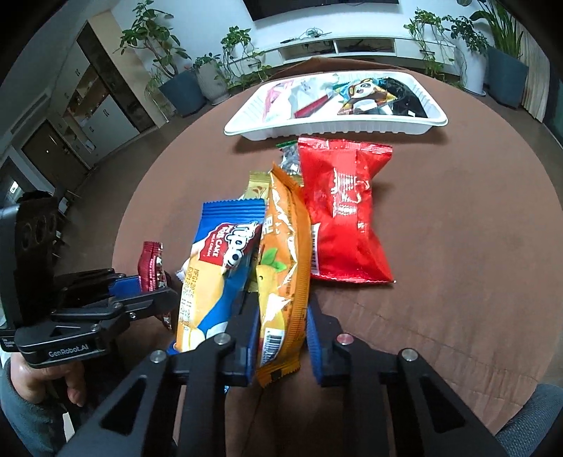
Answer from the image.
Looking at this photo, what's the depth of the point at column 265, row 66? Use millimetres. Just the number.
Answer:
1413
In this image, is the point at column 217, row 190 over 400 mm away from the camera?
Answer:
No.
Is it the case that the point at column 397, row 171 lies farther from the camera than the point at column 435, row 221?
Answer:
Yes.
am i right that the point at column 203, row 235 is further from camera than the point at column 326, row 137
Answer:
No.
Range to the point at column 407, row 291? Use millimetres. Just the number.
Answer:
121
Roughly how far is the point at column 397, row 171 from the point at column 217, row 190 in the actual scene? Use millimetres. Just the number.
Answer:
197
